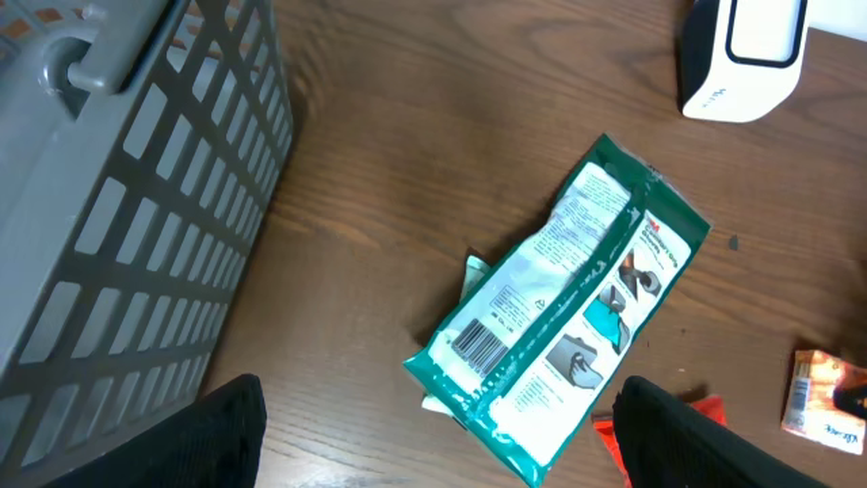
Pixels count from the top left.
displacement to the orange box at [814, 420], fingertip origin, gripper axes
In metres, please. Number only. Positive means right and down and forward.
=> (0.328, 0.231, 0.202)
